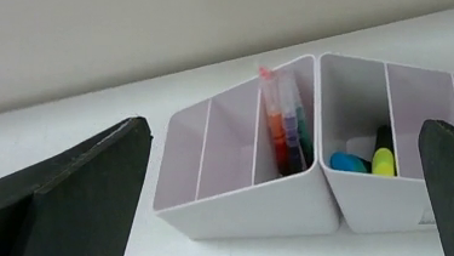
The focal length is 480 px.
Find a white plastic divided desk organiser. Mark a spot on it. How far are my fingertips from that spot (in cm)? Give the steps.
Where the fingertips would meet: pixel (281, 129), depth ≈ 14.9 cm
White plastic divided desk organiser: pixel (211, 198), depth ≈ 34.3 cm
Ahead = object depth − fingertip depth = 34.3 − 14.9 = 19.4 cm
Right of the fingertips ≈ -5.1 cm
Down from the fingertips ≈ 7.7 cm
Distance = √(ahead² + right² + down²) = √(19.4² + (-5.1)² + 7.7²) = 21.5 cm
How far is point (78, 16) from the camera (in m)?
0.477
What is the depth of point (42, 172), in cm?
9.8
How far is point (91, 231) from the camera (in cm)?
10.7
